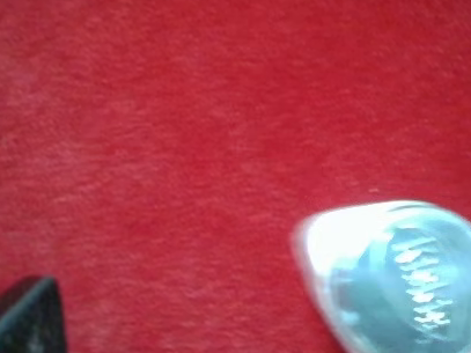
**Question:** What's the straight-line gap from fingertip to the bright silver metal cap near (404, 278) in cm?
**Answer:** 2.2 cm

